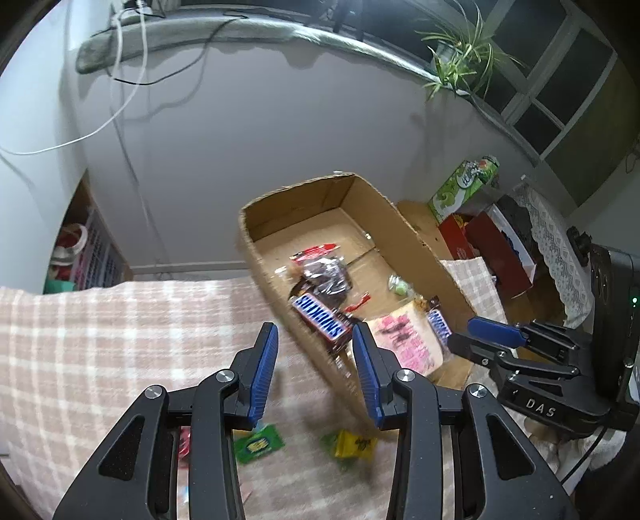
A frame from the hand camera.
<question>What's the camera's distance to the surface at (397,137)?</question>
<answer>Approximately 22.2 inches.</answer>
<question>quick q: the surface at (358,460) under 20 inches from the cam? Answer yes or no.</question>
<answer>Yes.</answer>
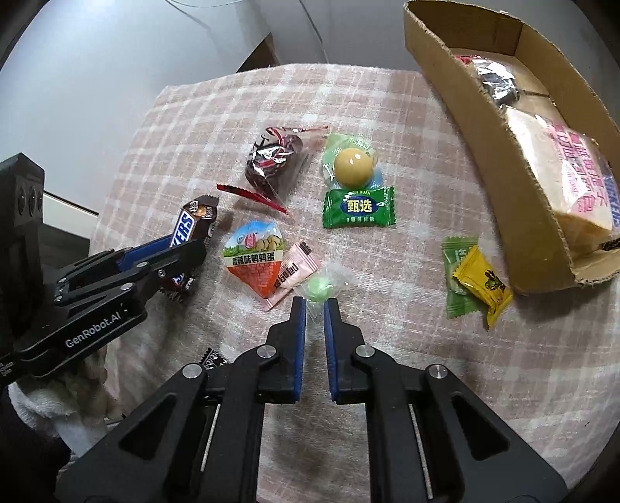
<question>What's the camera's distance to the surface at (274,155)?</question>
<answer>Approximately 5.6 inches.</answer>
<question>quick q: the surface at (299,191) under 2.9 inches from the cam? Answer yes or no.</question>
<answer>No.</answer>
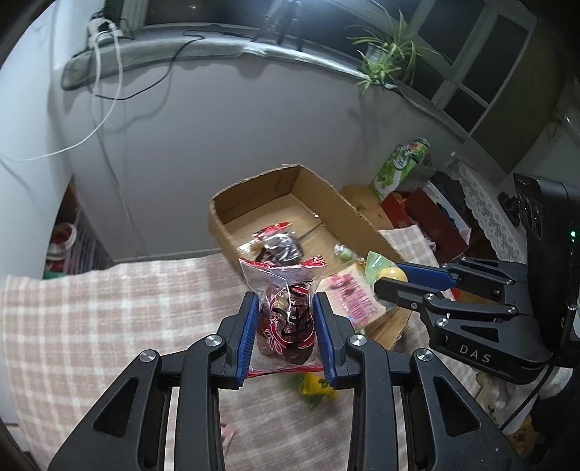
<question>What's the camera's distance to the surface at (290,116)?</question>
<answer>Approximately 21.1 inches.</answer>
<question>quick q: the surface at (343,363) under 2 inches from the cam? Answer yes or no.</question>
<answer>No.</answer>
